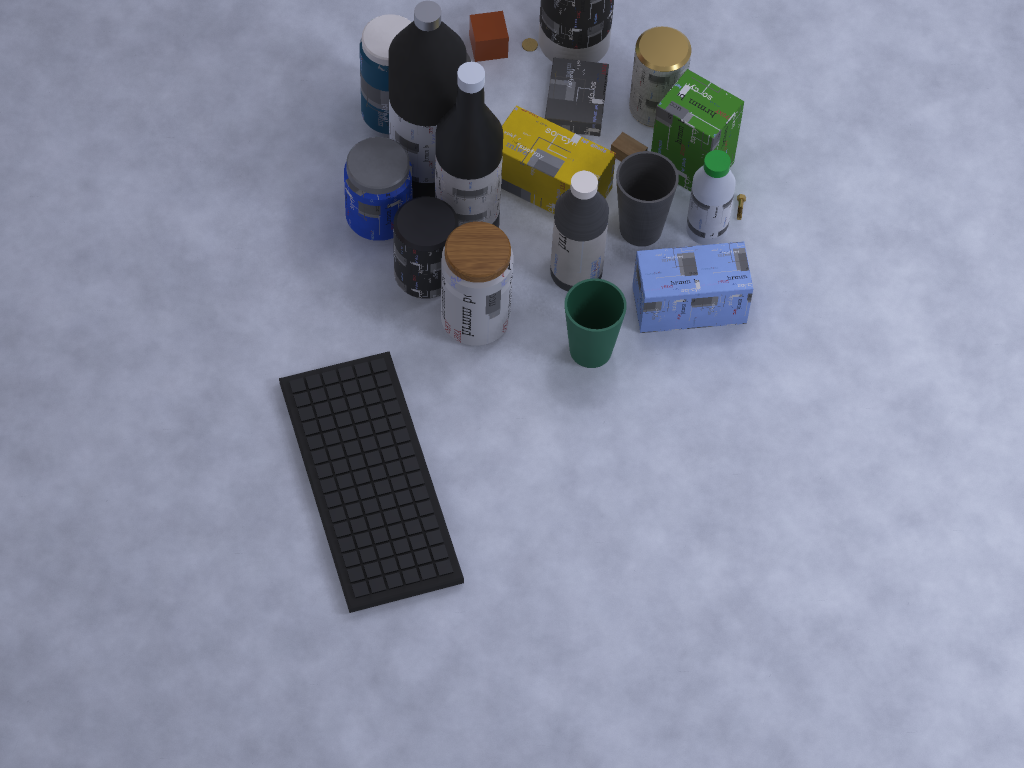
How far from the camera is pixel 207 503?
3185 mm

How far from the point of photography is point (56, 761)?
9.931ft

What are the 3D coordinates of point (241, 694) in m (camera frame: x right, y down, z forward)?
(-0.290, 0.332, 3.071)

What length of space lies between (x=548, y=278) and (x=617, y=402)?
18.2cm

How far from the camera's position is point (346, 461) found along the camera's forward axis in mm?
3200

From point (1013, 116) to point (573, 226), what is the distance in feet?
2.021

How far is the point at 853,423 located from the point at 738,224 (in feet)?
0.962

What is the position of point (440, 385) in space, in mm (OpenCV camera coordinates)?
(-81, 2, 3269)

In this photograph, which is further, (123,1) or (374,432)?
(123,1)

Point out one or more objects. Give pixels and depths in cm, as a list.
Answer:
- can (656, 69): 335.3 cm

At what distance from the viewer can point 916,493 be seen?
3.217 meters

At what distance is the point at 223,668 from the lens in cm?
308.6

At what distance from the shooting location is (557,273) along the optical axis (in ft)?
10.890

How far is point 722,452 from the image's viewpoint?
3.236 metres

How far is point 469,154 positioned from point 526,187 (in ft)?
0.634

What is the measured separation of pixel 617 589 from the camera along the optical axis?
3147 mm
